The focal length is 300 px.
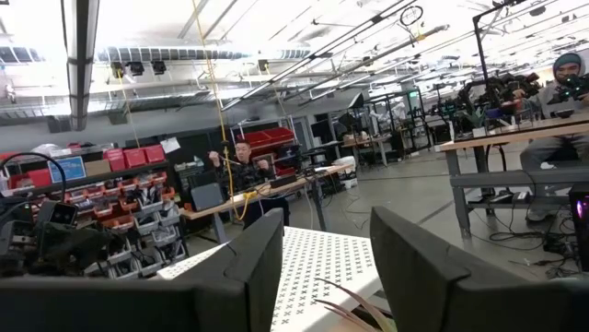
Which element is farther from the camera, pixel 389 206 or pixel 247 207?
pixel 389 206

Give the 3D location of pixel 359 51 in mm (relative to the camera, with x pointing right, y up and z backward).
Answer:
(1129, 2079, -5292)

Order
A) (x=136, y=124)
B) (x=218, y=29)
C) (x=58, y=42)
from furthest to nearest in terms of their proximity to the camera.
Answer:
(x=136, y=124) → (x=218, y=29) → (x=58, y=42)

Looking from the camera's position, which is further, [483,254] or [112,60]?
[112,60]

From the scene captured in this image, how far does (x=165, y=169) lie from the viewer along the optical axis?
92.75 inches

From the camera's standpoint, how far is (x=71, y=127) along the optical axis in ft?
14.167

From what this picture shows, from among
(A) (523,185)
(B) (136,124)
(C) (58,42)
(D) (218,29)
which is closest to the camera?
(A) (523,185)

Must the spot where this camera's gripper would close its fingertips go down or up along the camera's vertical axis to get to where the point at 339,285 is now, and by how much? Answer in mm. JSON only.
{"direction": "down", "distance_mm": 94}

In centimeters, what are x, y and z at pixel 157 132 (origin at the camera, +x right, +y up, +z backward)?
(-219.7, 56.9, -472.2)

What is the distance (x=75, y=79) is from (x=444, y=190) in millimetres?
4556

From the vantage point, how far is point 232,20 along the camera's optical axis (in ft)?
12.754

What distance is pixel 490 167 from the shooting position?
112.43 inches

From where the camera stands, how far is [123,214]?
7.175 ft

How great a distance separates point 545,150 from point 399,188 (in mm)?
2212

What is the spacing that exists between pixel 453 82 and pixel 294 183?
4.167 m

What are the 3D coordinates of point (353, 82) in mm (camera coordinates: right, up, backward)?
(1047, 1546, -5387)

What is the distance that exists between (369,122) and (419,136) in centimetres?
99.1

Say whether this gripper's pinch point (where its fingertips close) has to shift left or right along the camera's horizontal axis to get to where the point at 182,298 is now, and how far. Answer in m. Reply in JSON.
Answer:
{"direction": "left", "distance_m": 0.024}

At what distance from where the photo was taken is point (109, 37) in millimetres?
3411

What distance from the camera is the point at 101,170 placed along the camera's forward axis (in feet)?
6.881

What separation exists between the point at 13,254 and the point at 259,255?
575 mm

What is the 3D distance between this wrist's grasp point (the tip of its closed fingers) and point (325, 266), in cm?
24.7

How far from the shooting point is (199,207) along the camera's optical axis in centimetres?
239.1

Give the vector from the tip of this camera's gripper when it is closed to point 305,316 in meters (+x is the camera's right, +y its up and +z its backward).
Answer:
(-0.003, -0.104, -0.137)

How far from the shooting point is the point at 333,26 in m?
4.705

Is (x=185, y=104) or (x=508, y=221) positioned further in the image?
(x=185, y=104)

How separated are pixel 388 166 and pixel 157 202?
461.9 cm
